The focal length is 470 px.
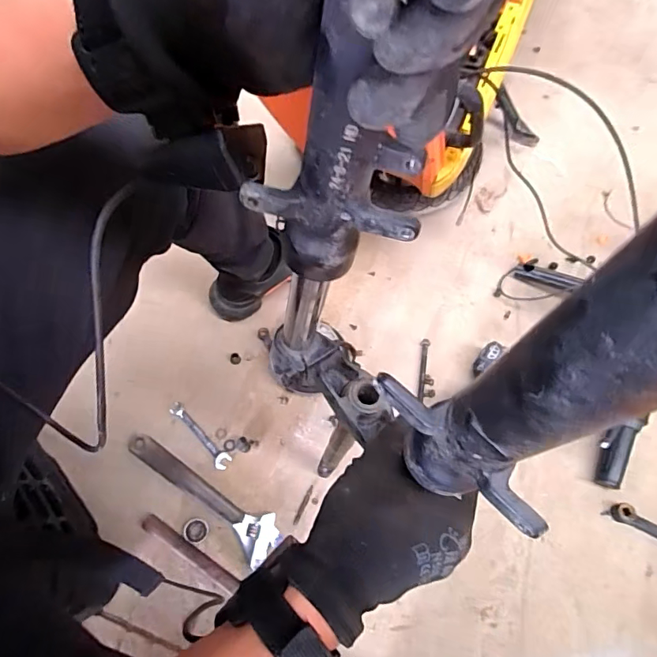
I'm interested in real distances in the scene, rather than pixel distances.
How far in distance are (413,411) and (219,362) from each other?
2.047 feet

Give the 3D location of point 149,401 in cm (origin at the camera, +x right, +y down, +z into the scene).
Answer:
(-28.4, 11.7, 72.9)

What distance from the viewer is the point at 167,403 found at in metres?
0.732

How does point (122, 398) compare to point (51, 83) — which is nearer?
point (51, 83)

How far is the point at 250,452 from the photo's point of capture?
711mm

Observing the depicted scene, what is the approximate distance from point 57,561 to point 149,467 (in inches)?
9.96

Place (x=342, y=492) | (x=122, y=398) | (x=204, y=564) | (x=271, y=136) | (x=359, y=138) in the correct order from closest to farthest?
(x=359, y=138), (x=342, y=492), (x=204, y=564), (x=122, y=398), (x=271, y=136)

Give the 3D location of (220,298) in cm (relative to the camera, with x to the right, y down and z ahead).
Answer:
(-18.1, -4.8, 78.3)

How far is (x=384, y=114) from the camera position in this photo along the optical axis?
168 mm

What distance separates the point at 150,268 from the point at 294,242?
0.640 meters

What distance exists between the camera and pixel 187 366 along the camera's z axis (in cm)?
76.6

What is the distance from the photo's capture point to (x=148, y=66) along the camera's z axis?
19.2 centimetres

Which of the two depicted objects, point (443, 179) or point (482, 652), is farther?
point (443, 179)

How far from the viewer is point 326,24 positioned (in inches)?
6.51

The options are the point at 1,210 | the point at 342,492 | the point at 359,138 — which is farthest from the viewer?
the point at 1,210

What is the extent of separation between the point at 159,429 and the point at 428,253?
591 millimetres

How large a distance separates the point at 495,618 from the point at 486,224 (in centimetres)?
68.9

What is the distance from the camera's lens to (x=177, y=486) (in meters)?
0.675

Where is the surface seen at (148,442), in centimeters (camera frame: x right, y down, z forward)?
(-27.5, 17.6, 70.0)

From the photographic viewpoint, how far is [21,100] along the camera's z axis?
23.4 cm

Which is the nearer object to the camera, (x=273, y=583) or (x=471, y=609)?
(x=273, y=583)

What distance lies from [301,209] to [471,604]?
63.8cm

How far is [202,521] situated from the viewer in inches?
26.05
